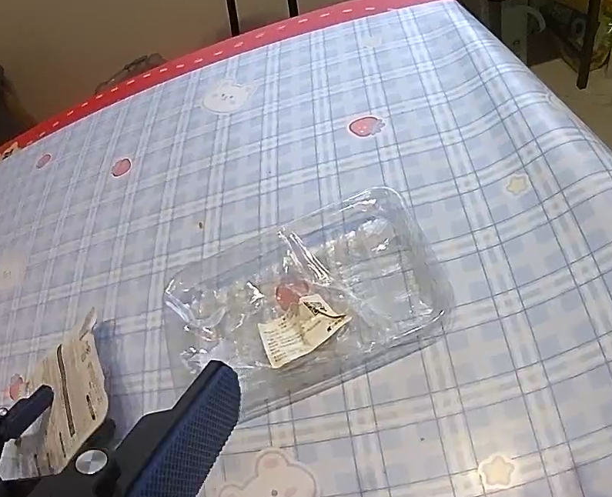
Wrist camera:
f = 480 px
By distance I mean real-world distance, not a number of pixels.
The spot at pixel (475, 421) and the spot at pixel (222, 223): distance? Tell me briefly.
That's roughly 24.4 cm.
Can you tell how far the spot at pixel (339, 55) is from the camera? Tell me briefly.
It's about 45.8 cm away.
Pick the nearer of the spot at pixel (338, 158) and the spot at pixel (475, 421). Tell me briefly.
The spot at pixel (475, 421) is nearer.
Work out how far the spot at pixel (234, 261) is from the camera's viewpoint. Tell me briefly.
About 35.4 cm from the camera.
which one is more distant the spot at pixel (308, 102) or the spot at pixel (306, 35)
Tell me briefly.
The spot at pixel (306, 35) is more distant.
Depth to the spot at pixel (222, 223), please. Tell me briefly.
It's 38.2 cm away.
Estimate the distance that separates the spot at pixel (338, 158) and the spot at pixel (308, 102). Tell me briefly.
About 8.6 cm apart.
